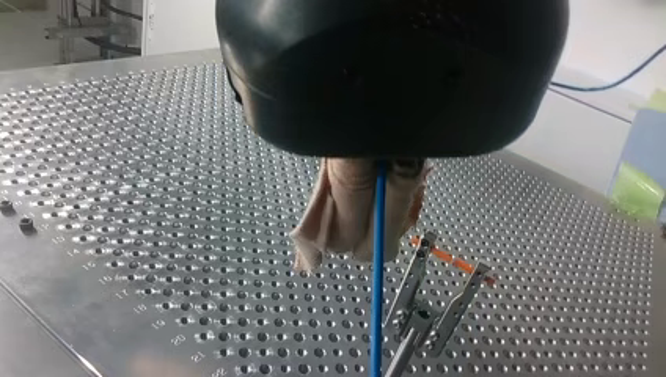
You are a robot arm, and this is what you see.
Query: Depth to the row numbers near (179,338), please.
Result: 0.342 m
Query: What's the range from the camera to the point at (647,87)?
Result: 1.073 m
Query: The point at (230,270) closer than 0.2 m to the lens? Write 1 for yes and 0 for no.
Result: 0
Query: Does the point at (33,164) appear closer to the camera than the point at (632,77) in this picture? Write 1 for yes and 0 for no.
Result: 1
